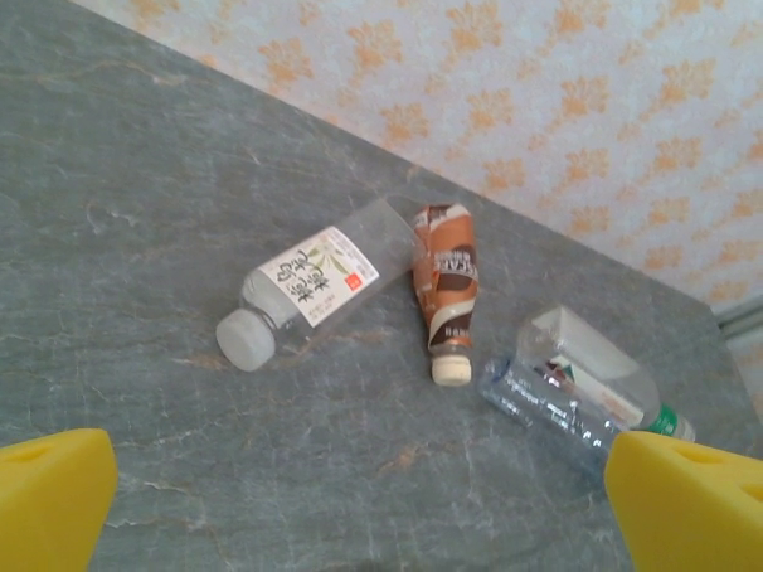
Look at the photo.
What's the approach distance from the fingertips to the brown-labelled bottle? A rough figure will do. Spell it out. Thirty-one centimetres
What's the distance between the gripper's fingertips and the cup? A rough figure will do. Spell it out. No cup visible
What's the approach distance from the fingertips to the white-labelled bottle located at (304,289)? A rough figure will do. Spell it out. Twenty-four centimetres
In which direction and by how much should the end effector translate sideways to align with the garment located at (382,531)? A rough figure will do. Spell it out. Garment not visible
